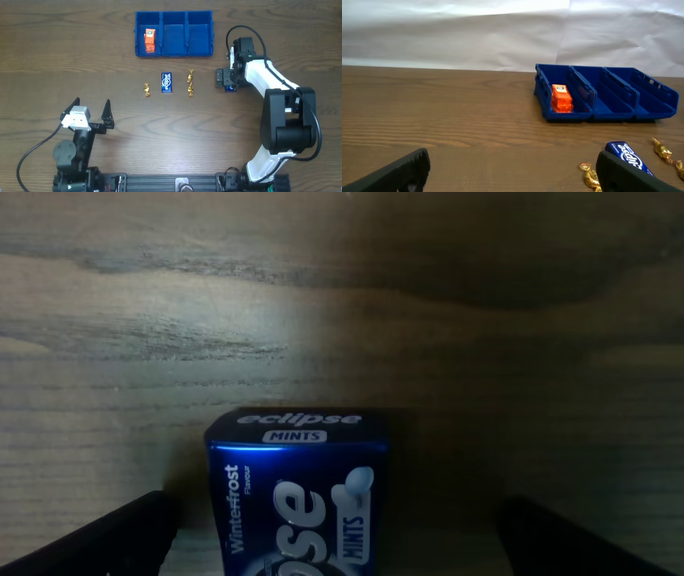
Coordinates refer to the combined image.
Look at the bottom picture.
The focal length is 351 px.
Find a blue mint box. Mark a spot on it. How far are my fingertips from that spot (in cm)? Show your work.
Where the fingertips would meet: pixel (341, 495), depth: about 9.9 cm
Blue mint box: pixel (300, 496), depth: about 7.5 cm
Forward = object depth - fingertip depth = 7.5 - 9.9 = -2.4 cm
Right of the fingertips: about -0.9 cm
Down from the fingertips: about -0.7 cm
Distance = sqrt(forward^2 + right^2 + down^2) = sqrt((-2.4)^2 + (-0.9)^2 + (-0.7)^2) = 2.7 cm
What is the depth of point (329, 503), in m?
0.075
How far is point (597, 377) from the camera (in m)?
0.095
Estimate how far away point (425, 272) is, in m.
0.088
